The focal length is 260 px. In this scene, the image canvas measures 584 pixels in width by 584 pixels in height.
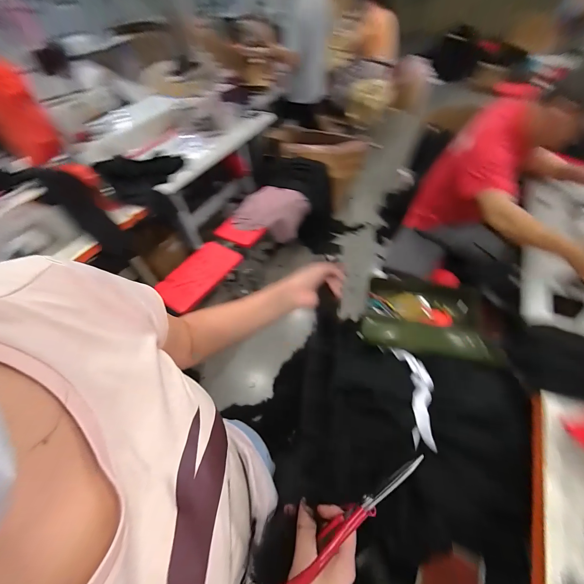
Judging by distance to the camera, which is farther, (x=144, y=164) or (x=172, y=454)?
(x=144, y=164)

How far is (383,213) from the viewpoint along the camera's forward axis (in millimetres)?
2230

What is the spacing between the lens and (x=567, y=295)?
2.694 feet

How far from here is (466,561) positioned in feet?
3.228

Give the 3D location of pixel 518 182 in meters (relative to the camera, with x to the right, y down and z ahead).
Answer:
(1.069, -0.515, 1.246)

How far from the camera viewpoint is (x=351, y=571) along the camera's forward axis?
26.7 cm

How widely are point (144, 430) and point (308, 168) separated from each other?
1984 mm

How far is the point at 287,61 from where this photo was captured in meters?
2.056

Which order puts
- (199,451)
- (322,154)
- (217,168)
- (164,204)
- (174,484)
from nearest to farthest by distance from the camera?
(174,484) → (199,451) → (164,204) → (217,168) → (322,154)

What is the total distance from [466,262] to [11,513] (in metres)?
1.732

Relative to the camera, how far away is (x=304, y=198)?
5.787 ft

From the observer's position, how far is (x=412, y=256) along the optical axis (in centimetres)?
201.9

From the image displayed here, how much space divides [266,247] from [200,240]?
1.731 ft

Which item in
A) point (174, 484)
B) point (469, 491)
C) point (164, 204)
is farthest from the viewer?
point (164, 204)

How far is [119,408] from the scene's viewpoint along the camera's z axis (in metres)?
0.196

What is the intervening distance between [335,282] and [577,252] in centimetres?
79.7

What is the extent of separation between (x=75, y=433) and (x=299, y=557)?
0.260m

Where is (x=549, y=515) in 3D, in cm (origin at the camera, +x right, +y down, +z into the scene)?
(50.7, 43.9, 51.9)

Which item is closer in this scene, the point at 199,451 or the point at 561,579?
the point at 199,451

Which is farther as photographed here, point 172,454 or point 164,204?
point 164,204

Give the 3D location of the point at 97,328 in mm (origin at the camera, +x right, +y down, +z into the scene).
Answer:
(-158, 29, 214)

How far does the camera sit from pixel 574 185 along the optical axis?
1066 mm

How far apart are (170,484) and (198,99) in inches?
85.24
